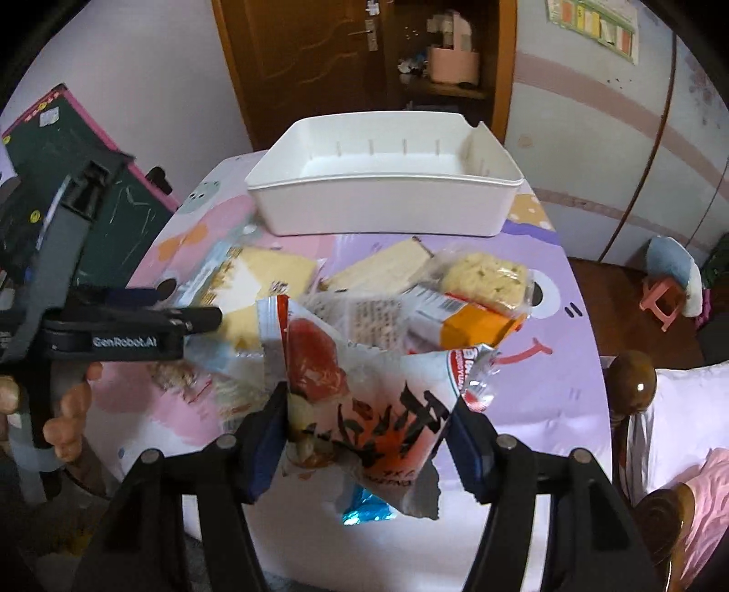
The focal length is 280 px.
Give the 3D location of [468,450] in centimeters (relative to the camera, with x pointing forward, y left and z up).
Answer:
(7.5, -3.2, -4.3)

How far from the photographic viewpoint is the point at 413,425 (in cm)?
8.7

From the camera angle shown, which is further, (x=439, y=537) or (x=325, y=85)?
(x=325, y=85)

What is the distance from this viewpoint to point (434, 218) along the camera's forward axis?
11.62 inches

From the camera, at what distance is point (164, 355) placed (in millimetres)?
111

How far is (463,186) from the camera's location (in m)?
0.249

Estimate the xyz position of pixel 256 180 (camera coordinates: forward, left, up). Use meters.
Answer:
(0.298, 0.135, 0.165)

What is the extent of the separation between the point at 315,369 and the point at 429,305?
14.4cm

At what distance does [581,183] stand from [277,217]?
1.174 metres

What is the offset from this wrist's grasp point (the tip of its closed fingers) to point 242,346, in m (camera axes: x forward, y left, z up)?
(0.077, 0.100, 0.011)

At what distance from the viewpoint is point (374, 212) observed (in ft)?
0.973

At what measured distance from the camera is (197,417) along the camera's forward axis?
0.221 metres

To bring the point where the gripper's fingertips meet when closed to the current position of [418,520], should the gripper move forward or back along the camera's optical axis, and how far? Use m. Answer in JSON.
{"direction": "forward", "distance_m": 0.033}

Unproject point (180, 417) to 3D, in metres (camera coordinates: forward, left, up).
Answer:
(0.221, 0.186, -0.104)

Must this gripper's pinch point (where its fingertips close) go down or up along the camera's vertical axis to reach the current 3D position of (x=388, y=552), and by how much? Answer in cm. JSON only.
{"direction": "down", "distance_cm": 14.1}

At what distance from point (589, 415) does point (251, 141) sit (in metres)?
1.938

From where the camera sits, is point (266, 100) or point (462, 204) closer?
point (462, 204)

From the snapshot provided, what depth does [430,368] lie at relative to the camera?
96mm

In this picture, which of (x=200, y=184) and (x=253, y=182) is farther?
(x=200, y=184)

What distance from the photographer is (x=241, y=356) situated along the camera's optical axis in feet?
0.675

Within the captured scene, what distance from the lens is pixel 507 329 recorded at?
0.568 ft

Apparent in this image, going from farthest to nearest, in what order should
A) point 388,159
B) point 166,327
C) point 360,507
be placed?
point 388,159, point 360,507, point 166,327

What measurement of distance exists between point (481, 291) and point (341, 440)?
0.198 meters

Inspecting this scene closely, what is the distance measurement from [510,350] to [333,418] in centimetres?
20.2

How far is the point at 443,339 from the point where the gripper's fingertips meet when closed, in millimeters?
91

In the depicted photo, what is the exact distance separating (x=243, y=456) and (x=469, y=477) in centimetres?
6.8

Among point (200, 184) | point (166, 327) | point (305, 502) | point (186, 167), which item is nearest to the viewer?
point (166, 327)
